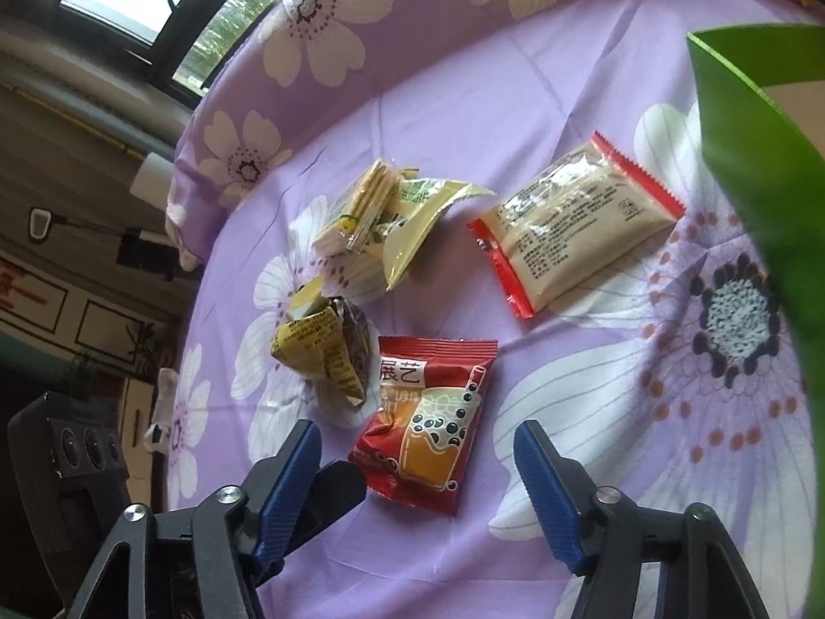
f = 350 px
If the robot finishes with the small red packet seen at (411, 451) and moves on to the red-edged beige packet seen at (594, 205), is its sideways motion in the image to the left or right? Return JSON.
=> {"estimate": "right"}
Told to pick the object farther right in the photo, which should the robot choose: the small red packet seen at (411, 451) or the red-edged beige packet seen at (594, 205)? Return JSON.
=> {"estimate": "the red-edged beige packet"}
